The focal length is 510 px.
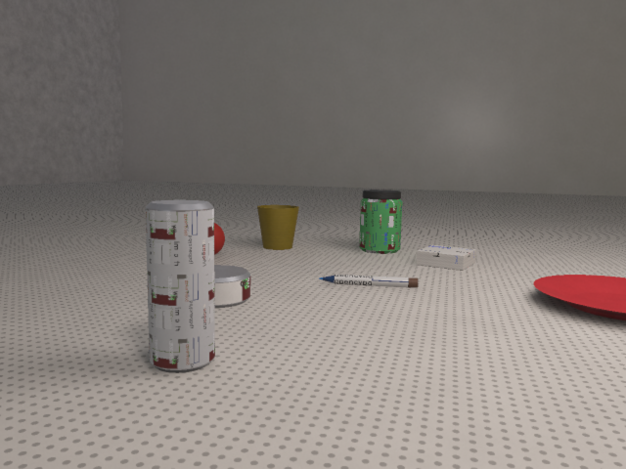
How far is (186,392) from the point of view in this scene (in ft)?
1.22

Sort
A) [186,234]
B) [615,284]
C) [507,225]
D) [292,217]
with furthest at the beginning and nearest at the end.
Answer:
1. [507,225]
2. [292,217]
3. [615,284]
4. [186,234]

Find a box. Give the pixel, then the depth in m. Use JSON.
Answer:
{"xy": [446, 257], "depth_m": 0.833}

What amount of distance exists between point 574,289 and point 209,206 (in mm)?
519

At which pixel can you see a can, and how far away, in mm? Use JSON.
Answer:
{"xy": [180, 284], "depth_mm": 391}

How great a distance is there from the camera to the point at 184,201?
412 millimetres

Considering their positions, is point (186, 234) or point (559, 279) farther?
point (559, 279)

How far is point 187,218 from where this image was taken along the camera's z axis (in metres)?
0.39

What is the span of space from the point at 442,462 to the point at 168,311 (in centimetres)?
22.3

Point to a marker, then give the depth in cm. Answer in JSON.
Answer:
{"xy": [372, 280], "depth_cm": 70.1}

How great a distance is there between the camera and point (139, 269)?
2.578 feet

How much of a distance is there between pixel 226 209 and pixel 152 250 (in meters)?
1.41

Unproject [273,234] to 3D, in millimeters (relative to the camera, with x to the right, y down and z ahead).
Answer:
(-76, 1, 974)

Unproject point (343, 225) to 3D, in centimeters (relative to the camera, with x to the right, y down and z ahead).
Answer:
(8.5, -2.5, 140.1)

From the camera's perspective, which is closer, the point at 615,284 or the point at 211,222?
the point at 211,222

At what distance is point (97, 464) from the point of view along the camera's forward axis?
281mm

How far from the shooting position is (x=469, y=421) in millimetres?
337

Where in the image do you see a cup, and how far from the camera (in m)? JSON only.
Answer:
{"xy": [278, 226], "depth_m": 0.969}

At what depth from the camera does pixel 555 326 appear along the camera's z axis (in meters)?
0.54

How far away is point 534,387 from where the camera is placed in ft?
1.28

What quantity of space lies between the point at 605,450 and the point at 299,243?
2.603 ft
